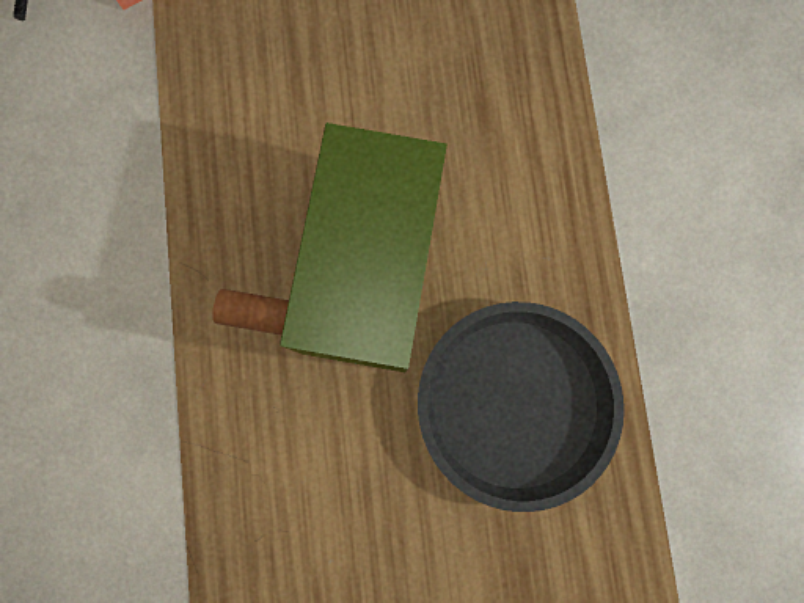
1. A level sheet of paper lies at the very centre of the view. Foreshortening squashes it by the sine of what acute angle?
82 deg
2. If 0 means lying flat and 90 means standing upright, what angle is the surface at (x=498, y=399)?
0 deg
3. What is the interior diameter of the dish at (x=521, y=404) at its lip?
3.6 in
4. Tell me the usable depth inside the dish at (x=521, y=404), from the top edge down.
0.5 in
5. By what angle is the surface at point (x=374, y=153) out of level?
0 deg
